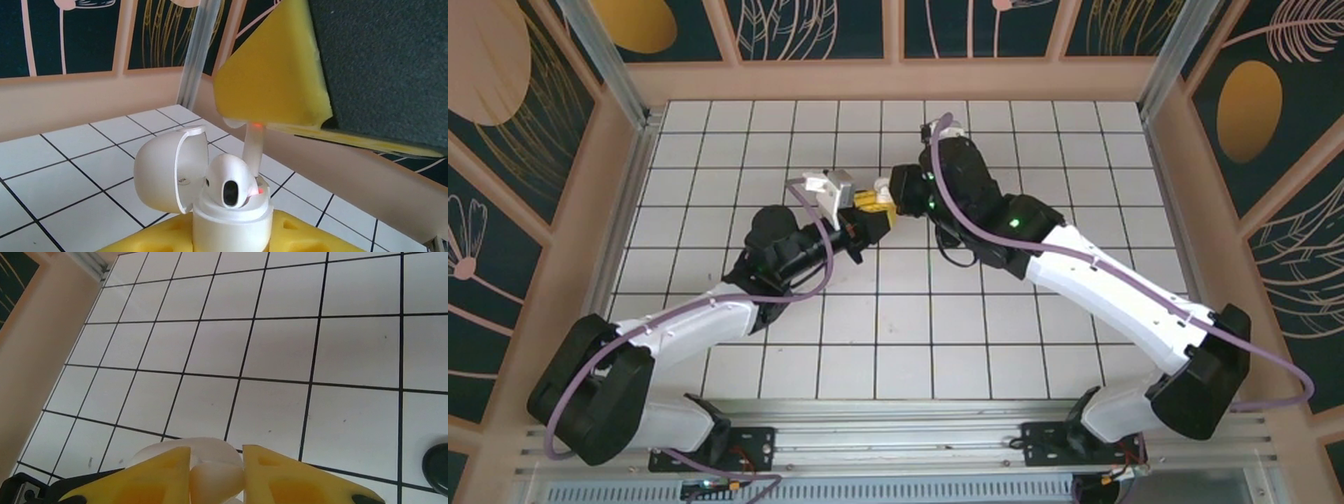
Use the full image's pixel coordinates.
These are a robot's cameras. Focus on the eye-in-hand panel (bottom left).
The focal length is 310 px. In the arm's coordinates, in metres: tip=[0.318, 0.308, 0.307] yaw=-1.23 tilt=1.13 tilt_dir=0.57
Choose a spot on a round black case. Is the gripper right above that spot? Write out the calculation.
Round black case: pixel (445, 469)
Going straight down, the gripper lands at: (217, 463)
Gap right in the image ≈ 0.099 m
Gap up in the image ≈ 0.045 m
Image right, in the arm's axes = (cos(yaw), sin(yaw)) = (cos(-1.23), sin(-1.23)) = (0.334, -0.942)
Image up, in the arm's axes = (-sin(yaw), cos(yaw)) = (0.942, 0.334)
Move = gap right · image right + gap up · image up = 0.099 · (0.334, -0.942) + 0.045 · (0.942, 0.334) = (0.075, -0.078) m
Target = tip + move = (0.318, 0.308) + (0.075, -0.078) = (0.393, 0.230) m
Distance to move = √(0.075² + (-0.078)²) = 0.108 m
Lined up (within 0.02 m)? 0.108 ≥ 0.02, so no
